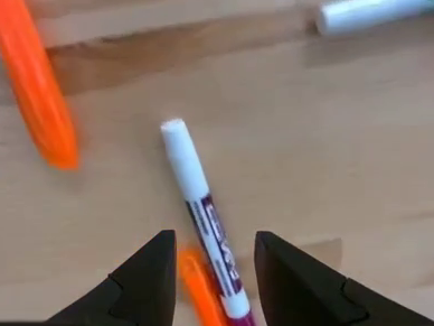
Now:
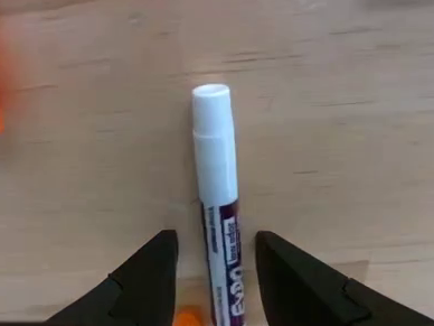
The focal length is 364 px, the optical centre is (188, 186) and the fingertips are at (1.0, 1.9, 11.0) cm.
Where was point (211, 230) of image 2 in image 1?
[199, 219]
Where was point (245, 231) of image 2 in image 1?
[236, 220]
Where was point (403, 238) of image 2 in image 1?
[361, 218]
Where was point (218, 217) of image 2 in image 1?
[202, 208]
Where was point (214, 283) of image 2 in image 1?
[212, 260]
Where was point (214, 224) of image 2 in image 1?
[200, 214]
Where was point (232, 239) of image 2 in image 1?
[215, 219]
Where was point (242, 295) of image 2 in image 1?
[234, 263]
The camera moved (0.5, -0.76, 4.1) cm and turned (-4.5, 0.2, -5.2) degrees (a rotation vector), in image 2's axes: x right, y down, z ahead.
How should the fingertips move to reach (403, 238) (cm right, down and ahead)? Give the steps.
In image 1: (361, 218)
Lens distortion: small
Without the rotation = (361, 218) rotated by (4.5, -0.2, 5.2) degrees = (356, 205)
Disparity in x = 356 - 403 = -47 px
Pixels from centre = 356 - 188 = 168 px
Depth = (focal length × move right - pixels from centre × move ahead) / disparity = (364 × 0.5 - 168 × 4.1) / (-47) = (182 - 688.8) / (-47) = -506.8 / (-47) = 10.8 cm
Right of the camera = (x - centre x) × depth / focal length = (403 - 188) × 10.8 / 364 = 6.4 cm
Down from the camera = (y - centre y) × depth / focal length = (238 - 186) × 10.8 / 364 = 1.5 cm
Offset = (right, down, depth) - fingertips = (6.4, 1.5, 10.8) - (1.0, 1.9, 11.0) = (5.4, -0.4, -0.2) cm
Between the fingers? no
